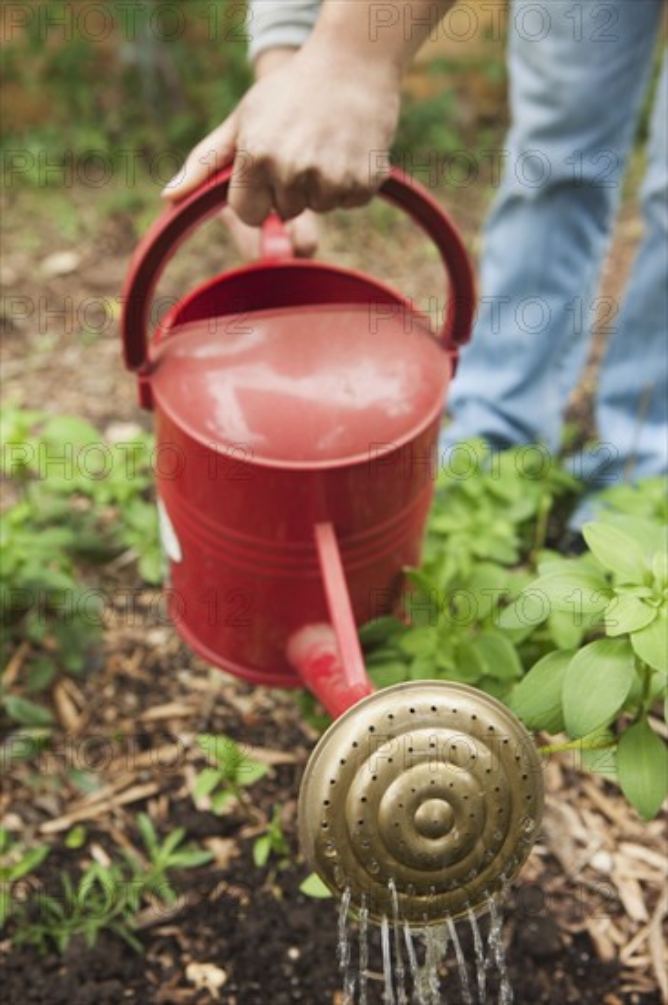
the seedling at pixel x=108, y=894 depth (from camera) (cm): 97.2
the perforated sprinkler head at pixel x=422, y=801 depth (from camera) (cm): 78.3
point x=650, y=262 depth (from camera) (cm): 116.5
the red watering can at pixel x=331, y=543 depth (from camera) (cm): 89.8
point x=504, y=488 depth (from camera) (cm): 111.2
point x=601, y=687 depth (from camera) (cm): 79.9
